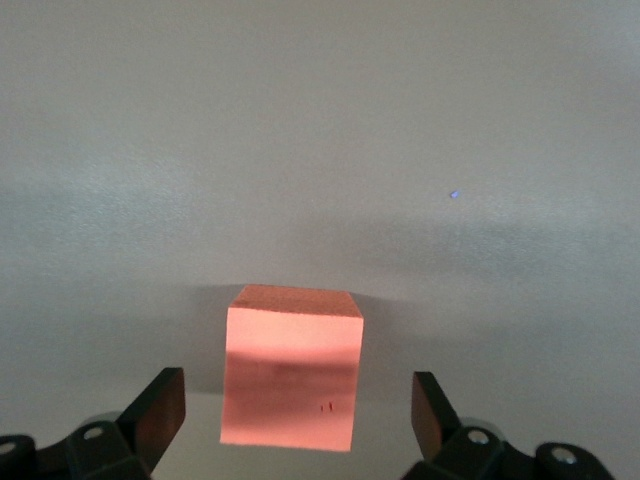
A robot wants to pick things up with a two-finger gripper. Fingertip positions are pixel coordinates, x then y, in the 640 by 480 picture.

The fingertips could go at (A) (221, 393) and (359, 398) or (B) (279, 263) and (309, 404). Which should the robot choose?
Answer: A

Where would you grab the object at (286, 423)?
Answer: [[214, 350], [371, 362]]

